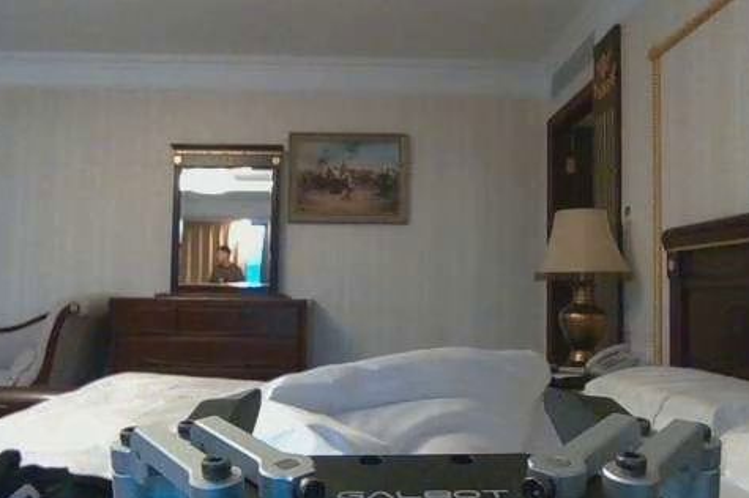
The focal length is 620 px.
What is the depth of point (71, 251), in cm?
400.4
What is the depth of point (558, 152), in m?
3.98
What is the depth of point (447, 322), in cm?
403.3
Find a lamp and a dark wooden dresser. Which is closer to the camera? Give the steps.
Lamp: at (582, 251), depth ≈ 266.8 cm
Dark wooden dresser: at (201, 336), depth ≈ 352.5 cm
Comparison: 266.8 < 352.5
Answer: lamp
